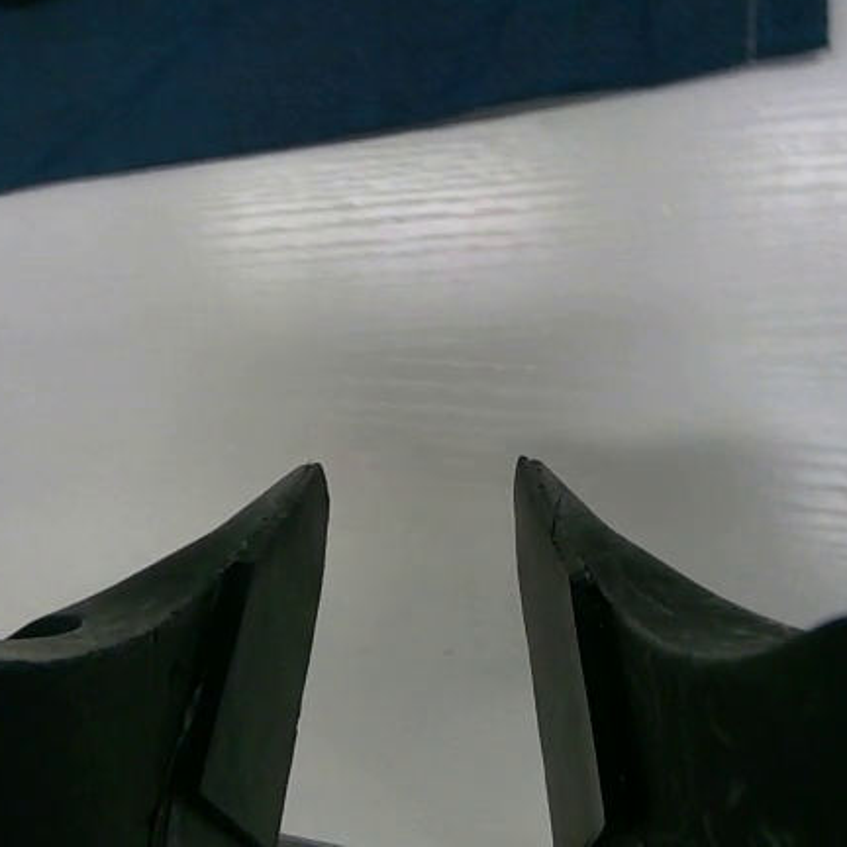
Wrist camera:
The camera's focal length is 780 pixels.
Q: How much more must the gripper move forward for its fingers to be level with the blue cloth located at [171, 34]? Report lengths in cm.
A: About 16.2 cm, forward only.
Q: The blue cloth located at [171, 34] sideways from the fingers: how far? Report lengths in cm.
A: Best guess: 8.2 cm to the left.
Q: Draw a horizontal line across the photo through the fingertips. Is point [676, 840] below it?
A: Yes.
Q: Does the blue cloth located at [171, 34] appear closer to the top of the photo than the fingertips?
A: Yes.
